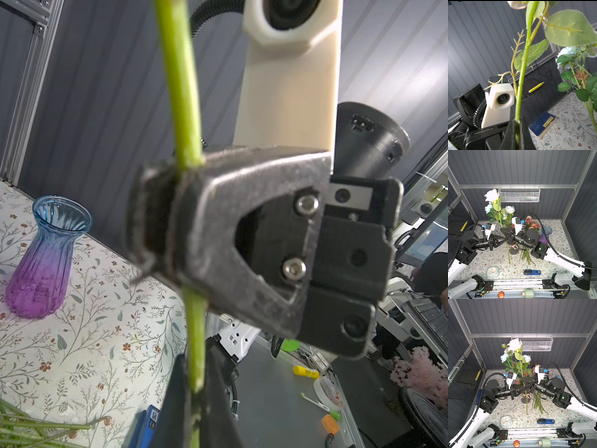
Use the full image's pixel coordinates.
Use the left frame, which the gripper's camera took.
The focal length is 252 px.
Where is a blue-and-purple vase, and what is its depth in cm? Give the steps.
Position in the image: (47, 272)
Endpoints: (29, 318), (67, 198)
Size in the image = √((67 - 29)² + (318 - 198)²) = 126 px
True size ≈ 22.8 cm
Depth = focal length × true size / size in the image = 252 × 22.8 / 126 = 45.6 cm
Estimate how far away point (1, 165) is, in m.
0.792
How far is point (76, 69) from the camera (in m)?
0.697
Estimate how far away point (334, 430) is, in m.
0.684
